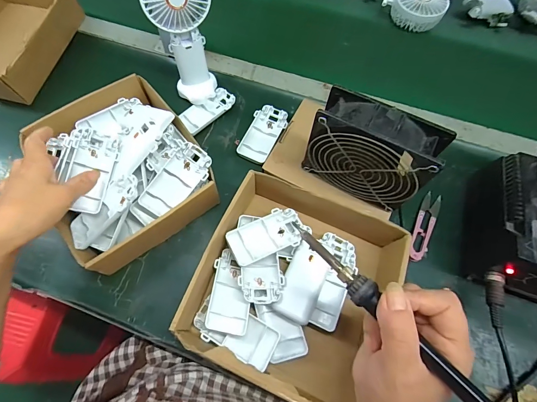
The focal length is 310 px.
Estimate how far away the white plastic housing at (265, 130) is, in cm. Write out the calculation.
Edges: (276, 108), (249, 160)
Actual span ≈ 8.9 cm
Span in the image = √((276 − 249)² + (160 − 108)²) = 59 px
Distance from the camera = focal length × actual span ÷ span in the image = 310 × 8.9 ÷ 59 = 46.8 cm
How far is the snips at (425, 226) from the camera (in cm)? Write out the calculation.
Edges: (431, 192), (410, 260)
Actual span ≈ 9.4 cm
Span in the image = √((431 − 410)² + (260 − 192)²) = 71 px
Distance from the camera = focal length × actual span ÷ span in the image = 310 × 9.4 ÷ 71 = 41.0 cm
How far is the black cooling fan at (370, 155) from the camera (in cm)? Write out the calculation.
Edges: (314, 118), (441, 171)
Actual span ≈ 14.7 cm
Span in the image = √((441 − 314)² + (171 − 118)²) = 138 px
Distance from the camera = focal length × actual span ÷ span in the image = 310 × 14.7 ÷ 138 = 33.0 cm
